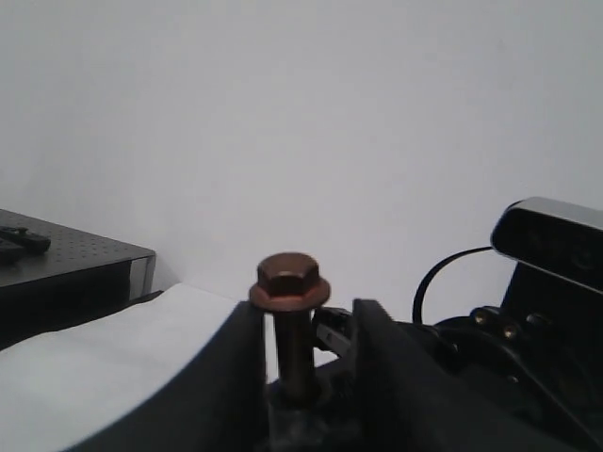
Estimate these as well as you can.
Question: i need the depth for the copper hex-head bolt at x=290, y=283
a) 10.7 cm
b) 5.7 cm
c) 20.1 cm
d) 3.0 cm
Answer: a)

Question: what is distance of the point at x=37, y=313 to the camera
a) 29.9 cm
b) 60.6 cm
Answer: b)

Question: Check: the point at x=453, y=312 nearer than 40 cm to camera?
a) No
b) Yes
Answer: a)

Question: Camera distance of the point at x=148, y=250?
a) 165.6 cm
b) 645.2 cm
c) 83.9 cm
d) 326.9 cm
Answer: c)

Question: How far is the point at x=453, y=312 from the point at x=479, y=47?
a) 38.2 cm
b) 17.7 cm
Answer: a)

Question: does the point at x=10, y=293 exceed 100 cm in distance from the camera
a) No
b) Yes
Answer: a)

